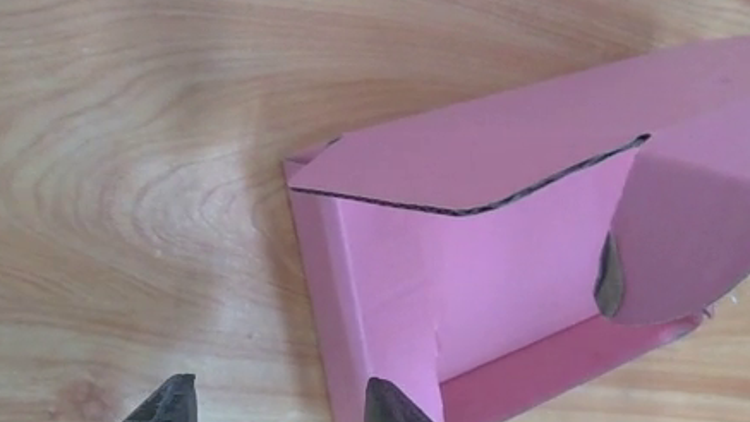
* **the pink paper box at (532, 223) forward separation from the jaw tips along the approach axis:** 3.0 inches
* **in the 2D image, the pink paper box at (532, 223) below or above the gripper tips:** above
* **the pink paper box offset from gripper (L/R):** 2.9 inches right
